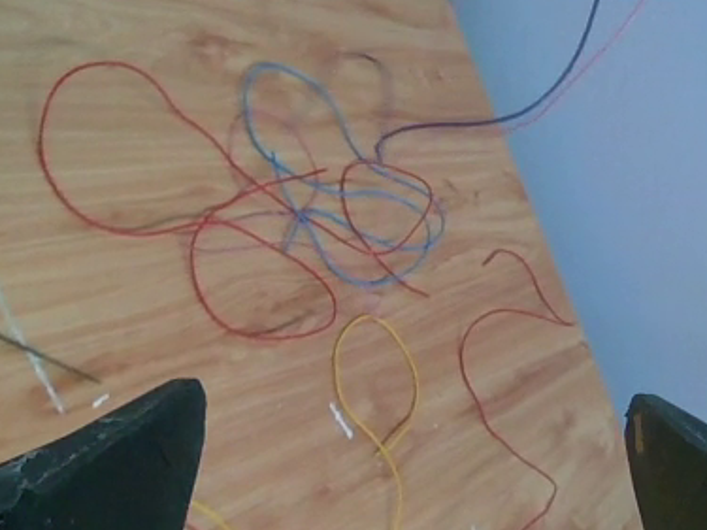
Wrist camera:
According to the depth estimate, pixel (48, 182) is 381 mm from the camera.
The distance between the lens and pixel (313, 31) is 596 mm.
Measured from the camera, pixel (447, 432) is 531 mm away.
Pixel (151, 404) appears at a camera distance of 130 mm.
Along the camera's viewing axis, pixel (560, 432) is 643 mm out.
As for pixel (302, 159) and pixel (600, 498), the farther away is pixel (600, 498).
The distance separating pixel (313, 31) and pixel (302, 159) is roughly 129 mm.
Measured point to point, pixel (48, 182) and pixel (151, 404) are 285 mm apart.
